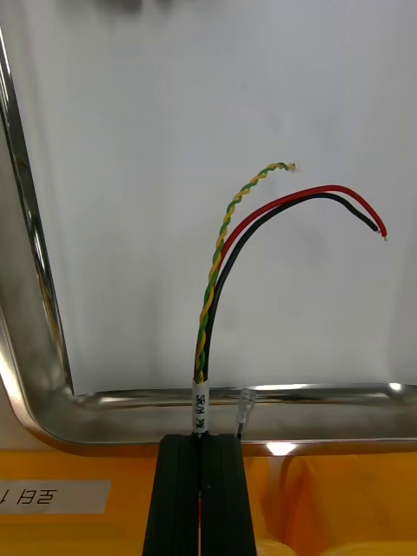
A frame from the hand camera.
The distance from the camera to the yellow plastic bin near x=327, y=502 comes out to 198 millimetres.
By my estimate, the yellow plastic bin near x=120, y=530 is 179 millimetres from the camera.
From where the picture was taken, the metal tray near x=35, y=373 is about 181 millimetres away.
